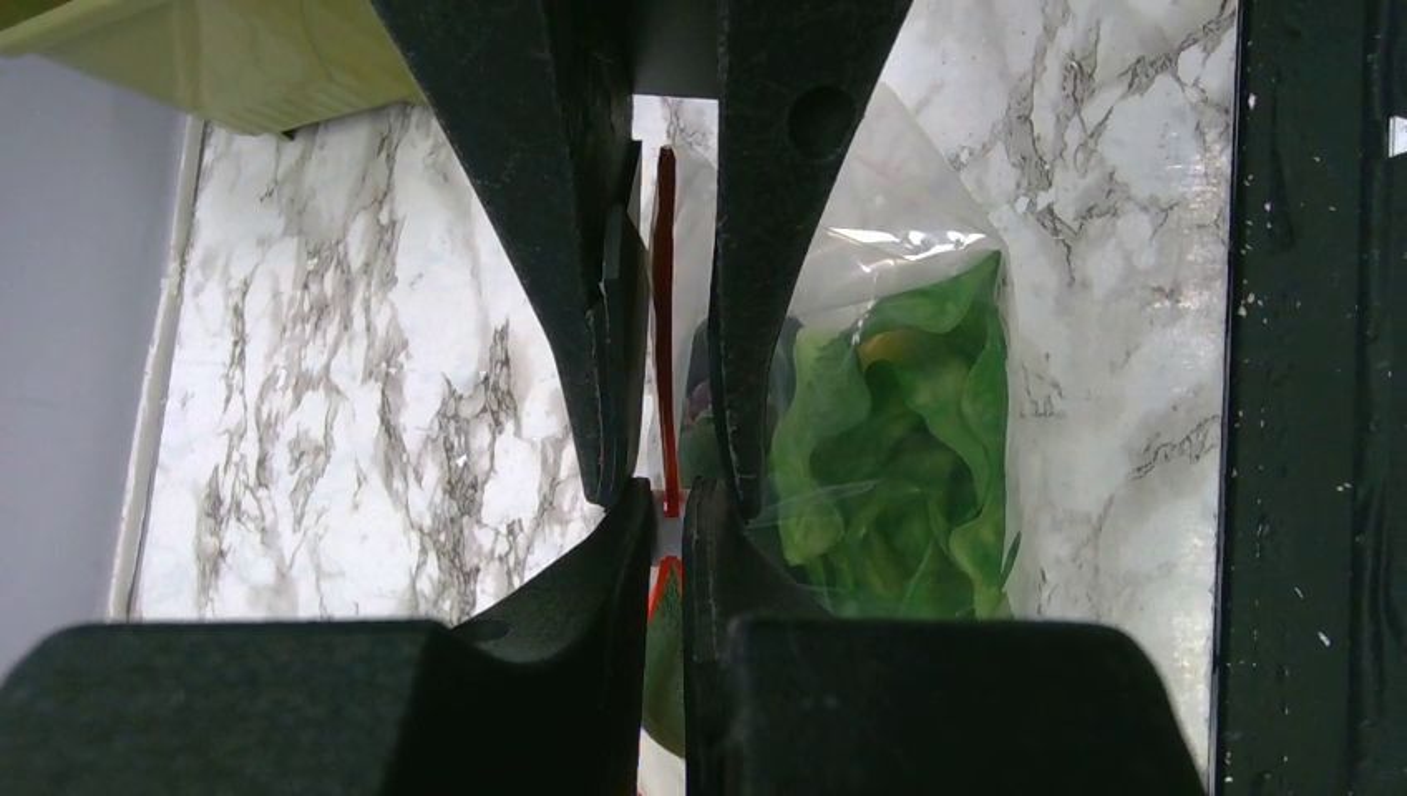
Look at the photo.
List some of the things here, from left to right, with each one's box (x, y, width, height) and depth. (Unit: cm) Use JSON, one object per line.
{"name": "yellow-green plastic basket", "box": [0, 0, 423, 134], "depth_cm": 41.8}
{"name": "clear plastic bag", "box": [672, 85, 352, 534], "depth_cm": 17.7}
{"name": "green leafy vegetable", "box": [768, 254, 251, 365], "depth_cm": 18.2}

